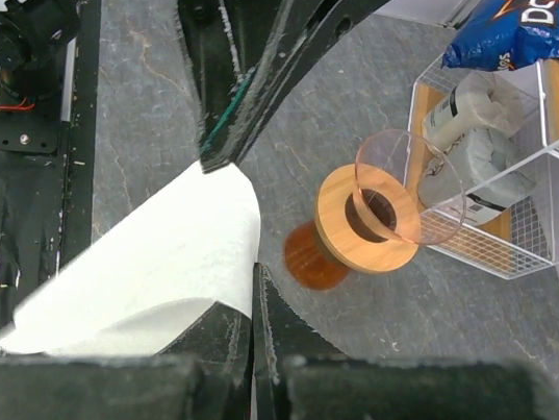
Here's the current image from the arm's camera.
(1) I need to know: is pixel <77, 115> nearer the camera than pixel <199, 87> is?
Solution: No.
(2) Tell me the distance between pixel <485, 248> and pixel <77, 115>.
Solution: Around 57.6cm.
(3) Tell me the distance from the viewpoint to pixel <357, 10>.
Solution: Around 19.0cm.
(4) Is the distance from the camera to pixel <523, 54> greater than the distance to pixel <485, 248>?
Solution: No.
